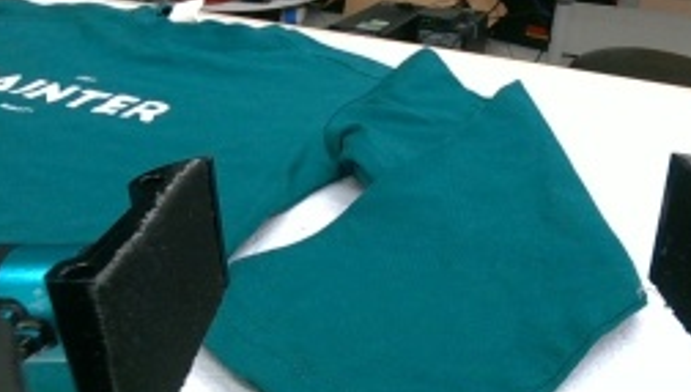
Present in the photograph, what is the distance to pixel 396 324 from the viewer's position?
0.190 metres

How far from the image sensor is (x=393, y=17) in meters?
1.719

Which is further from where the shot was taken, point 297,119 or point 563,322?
point 297,119

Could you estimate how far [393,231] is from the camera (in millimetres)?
232

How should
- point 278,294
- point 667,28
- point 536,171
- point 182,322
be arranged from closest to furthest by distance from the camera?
point 182,322
point 278,294
point 536,171
point 667,28

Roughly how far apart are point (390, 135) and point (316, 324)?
132 mm

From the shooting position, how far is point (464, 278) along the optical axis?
0.684ft

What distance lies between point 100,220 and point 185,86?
15.4 centimetres

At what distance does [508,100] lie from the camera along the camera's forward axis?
30.4cm

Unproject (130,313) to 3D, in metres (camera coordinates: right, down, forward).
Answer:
(-0.026, 0.015, 0.075)

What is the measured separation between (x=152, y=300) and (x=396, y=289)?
132 millimetres

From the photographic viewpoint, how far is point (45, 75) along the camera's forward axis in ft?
1.253

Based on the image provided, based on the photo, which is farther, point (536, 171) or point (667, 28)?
point (667, 28)

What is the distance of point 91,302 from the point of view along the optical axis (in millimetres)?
68

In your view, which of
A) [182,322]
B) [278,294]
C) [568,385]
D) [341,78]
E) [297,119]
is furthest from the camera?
[341,78]

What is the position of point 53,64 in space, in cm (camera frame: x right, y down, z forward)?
(-18.5, -8.4, 39.9)

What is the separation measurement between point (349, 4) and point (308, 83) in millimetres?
2017

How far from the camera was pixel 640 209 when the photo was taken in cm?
25.4

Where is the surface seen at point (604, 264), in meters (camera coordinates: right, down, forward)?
(0.092, 0.024, 0.203)

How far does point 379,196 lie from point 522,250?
0.064 metres

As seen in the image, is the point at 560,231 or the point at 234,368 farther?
the point at 560,231

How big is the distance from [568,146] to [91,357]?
287mm

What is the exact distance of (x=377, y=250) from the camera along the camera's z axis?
224 millimetres
